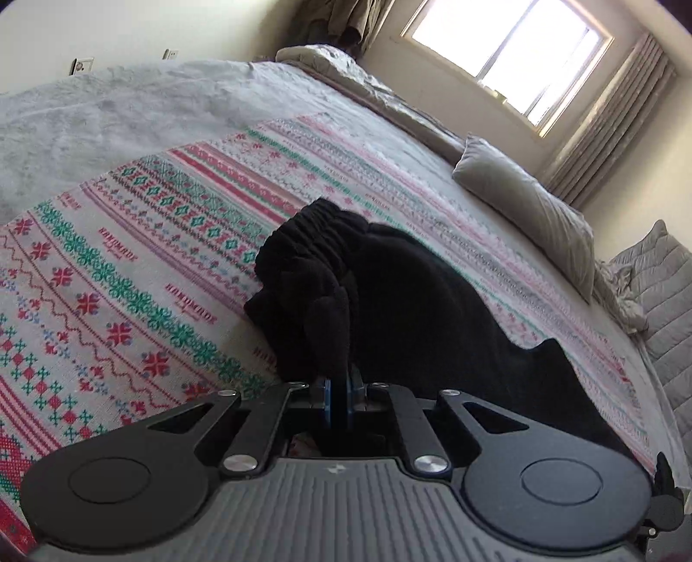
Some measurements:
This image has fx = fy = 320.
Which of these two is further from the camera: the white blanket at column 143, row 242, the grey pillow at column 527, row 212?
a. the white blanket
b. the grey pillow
b.
